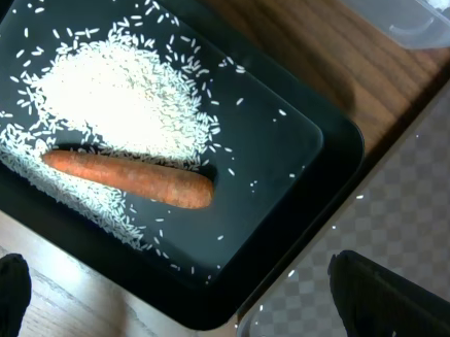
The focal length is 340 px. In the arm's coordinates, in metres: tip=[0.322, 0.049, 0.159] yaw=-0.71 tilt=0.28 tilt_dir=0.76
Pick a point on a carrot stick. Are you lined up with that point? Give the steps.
Carrot stick: pixel (176, 187)
Where the gripper would land: (170, 157)
Offset right in the image ≈ 0.004 m
Offset up in the image ≈ -0.017 m
Image right, in the arm's axes = (cos(yaw), sin(yaw)) = (cos(-0.71), sin(-0.71)) = (0.758, -0.652)
Image up, in the arm's axes = (-sin(yaw), cos(yaw)) = (0.652, 0.758)
Move = offset right × image right + offset up × image up = 0.004 × (0.758, -0.652) + (-0.017) × (0.652, 0.758) = (-0.008, -0.015) m
Target = tip + move = (0.322, 0.049) + (-0.008, -0.015) = (0.314, 0.034) m
Distance to move = √((-0.008)² + (-0.015)²) = 0.017 m
Lined up (within 0.02 m)? 0.017 < 0.02, so yes
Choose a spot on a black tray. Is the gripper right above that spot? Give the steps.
Black tray: pixel (268, 217)
Where the gripper would land: (170, 157)
Offset right in the image ≈ 0.079 m
Offset up in the image ≈ -0.048 m
Image right, in the arm's axes = (cos(yaw), sin(yaw)) = (cos(-0.71), sin(-0.71)) = (0.758, -0.652)
Image up, in the arm's axes = (-sin(yaw), cos(yaw)) = (0.652, 0.758)
Move = offset right × image right + offset up × image up = 0.079 × (0.758, -0.652) + (-0.048) × (0.652, 0.758) = (0.029, -0.088) m
Target = tip + move = (0.322, 0.049) + (0.029, -0.088) = (0.351, -0.039) m
Distance to move = √(0.029² + (-0.088)²) = 0.093 m
Lined up (within 0.02 m)? 0.093 ≥ 0.02, so no
